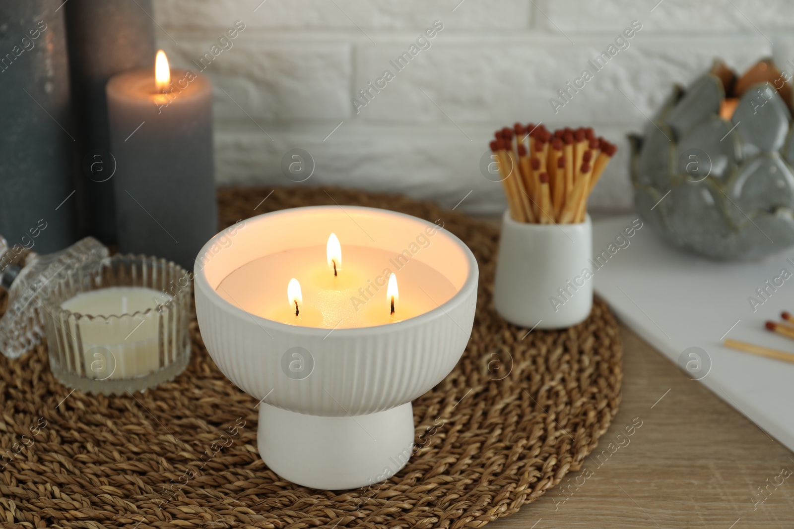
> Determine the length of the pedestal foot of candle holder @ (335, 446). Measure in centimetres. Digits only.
7.8
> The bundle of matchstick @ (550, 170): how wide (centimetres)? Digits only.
6.2
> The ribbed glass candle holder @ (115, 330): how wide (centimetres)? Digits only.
7.5
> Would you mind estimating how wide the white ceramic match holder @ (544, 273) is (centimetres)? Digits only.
5.8
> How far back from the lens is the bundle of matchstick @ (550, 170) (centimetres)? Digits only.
75.5
